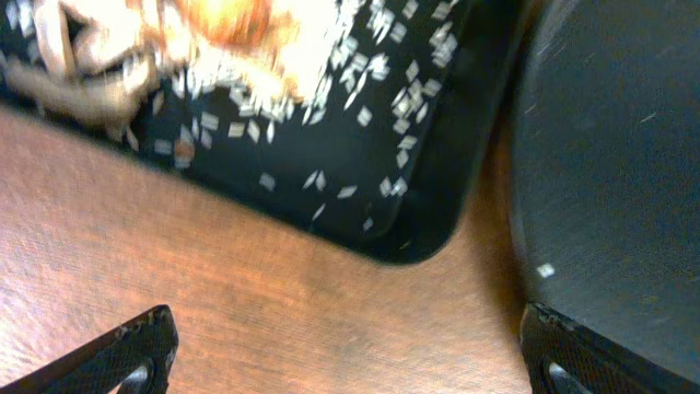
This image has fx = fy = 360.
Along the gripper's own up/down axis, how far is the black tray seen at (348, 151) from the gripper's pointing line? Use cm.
up: 2.0cm
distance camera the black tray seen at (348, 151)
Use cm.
approx. 16.3cm
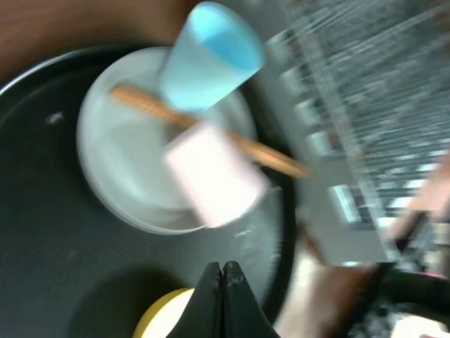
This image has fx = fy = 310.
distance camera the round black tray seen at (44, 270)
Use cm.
approx. 25.2cm
